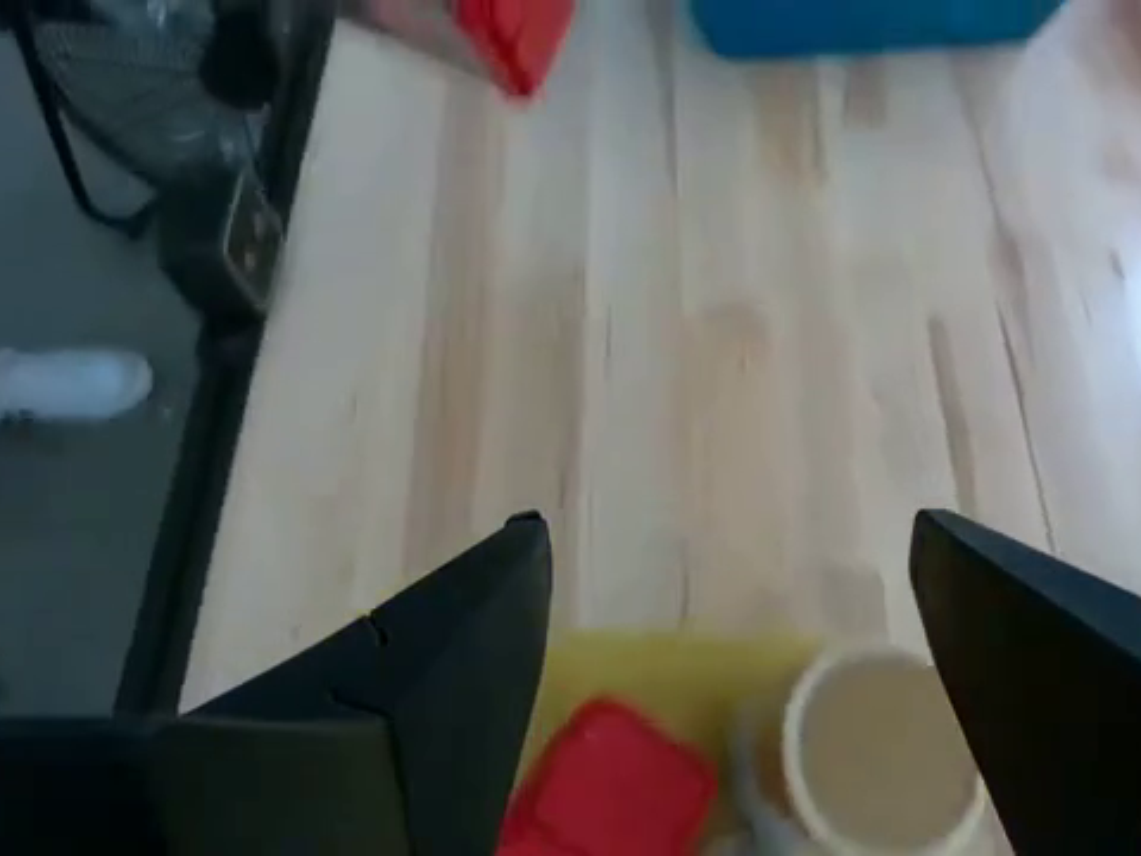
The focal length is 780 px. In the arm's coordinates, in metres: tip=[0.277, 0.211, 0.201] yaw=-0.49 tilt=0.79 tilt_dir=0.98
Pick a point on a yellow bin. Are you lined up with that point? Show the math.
Yellow bin: pixel (681, 655)
Going straight down, the gripper lands at: (653, 687)
Gap right in the picture ~ 0.011 m
Gap up in the picture ~ 0.014 m
Picture right, in the arm's axes = (cos(yaw), sin(yaw)) = (cos(-0.49), sin(-0.49)) = (0.882, -0.471)
Picture up, in the arm's axes = (-sin(yaw), cos(yaw)) = (0.471, 0.882)
Move = gap right * picture right + gap up * picture up = 0.011 * (0.882, -0.471) + 0.014 * (0.471, 0.882) = (0.016, 0.007) m
Target = tip + move = (0.277, 0.211) + (0.016, 0.007) = (0.293, 0.218) m
Distance to move = sqrt(0.016**2 + 0.007**2) = 0.017 m
Lined up (within 0.02 m)? 0.017 < 0.02, so yes
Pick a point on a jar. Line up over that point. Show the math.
Jar: pixel (875, 750)
Going straight down, the gripper lands at: (653, 687)
Gap right in the picture ~ 0.053 m
Gap up in the picture ~ -0.021 m
Picture right, in the arm's axes = (cos(yaw), sin(yaw)) = (cos(-0.49), sin(-0.49)) = (0.882, -0.471)
Picture up, in the arm's axes = (-sin(yaw), cos(yaw)) = (0.471, 0.882)
Move = gap right * picture right + gap up * picture up = 0.053 * (0.882, -0.471) + (-0.021) * (0.471, 0.882) = (0.037, -0.043) m
Target = tip + move = (0.277, 0.211) + (0.037, -0.043) = (0.314, 0.168) m
Distance to move = sqrt(0.037**2 + (-0.043)**2) = 0.057 m
Already lined up (within 0.02 m)? 0.057 >= 0.02, so no
